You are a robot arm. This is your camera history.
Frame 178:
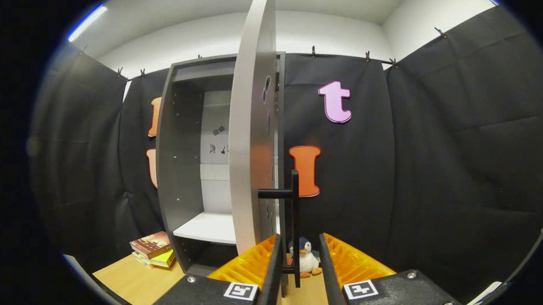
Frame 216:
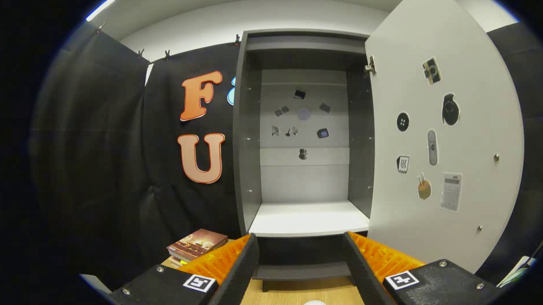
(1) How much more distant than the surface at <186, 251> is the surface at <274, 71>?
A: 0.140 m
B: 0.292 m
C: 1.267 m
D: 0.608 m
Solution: A: 0.140 m
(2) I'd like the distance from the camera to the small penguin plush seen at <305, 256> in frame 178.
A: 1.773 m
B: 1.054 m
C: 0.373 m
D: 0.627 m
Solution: D: 0.627 m
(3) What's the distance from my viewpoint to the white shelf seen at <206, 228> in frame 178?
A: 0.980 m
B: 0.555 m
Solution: B: 0.555 m
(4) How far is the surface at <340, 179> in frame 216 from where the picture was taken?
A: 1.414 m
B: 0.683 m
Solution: B: 0.683 m
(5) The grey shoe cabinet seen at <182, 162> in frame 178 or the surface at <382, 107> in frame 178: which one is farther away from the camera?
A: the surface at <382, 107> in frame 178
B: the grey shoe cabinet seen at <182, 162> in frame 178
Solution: A: the surface at <382, 107> in frame 178
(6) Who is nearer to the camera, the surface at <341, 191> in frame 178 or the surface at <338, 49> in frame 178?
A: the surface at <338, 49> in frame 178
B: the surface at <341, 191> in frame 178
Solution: B: the surface at <341, 191> in frame 178
